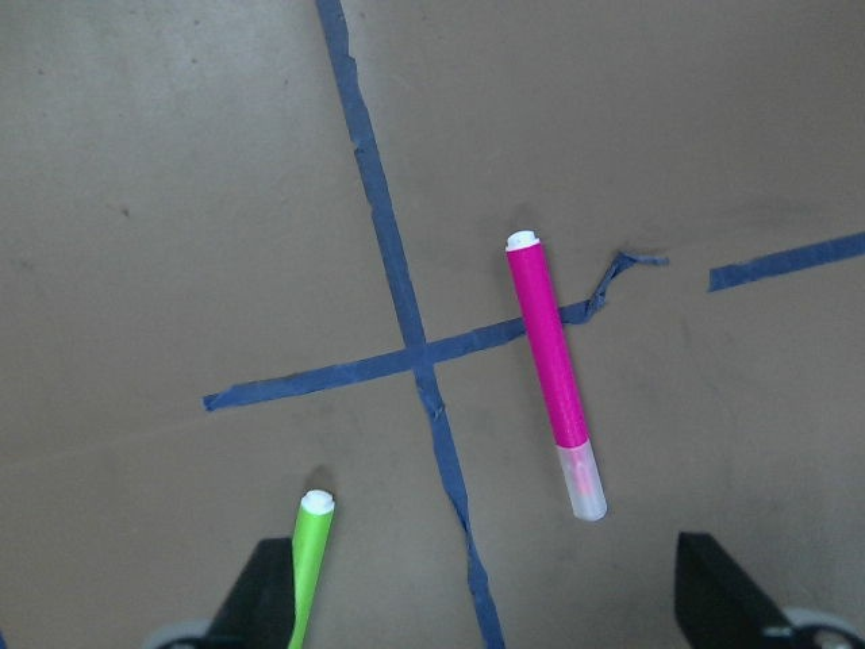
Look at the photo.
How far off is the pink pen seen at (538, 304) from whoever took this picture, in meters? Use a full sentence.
Along the camera's viewing axis, the pink pen seen at (538, 304) is 0.274 meters out.

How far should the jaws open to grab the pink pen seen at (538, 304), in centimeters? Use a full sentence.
The pink pen seen at (538, 304) measures 1.5 centimeters across.

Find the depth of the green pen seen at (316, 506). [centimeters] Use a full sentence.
Along the camera's viewing axis, the green pen seen at (316, 506) is 28.5 centimeters out.

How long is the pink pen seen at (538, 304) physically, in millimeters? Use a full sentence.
End to end, the pink pen seen at (538, 304) spans about 138 millimeters.

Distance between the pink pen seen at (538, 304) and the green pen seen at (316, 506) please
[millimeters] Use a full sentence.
In the real scene, the pink pen seen at (538, 304) and the green pen seen at (316, 506) are separated by 135 millimeters, point to point.

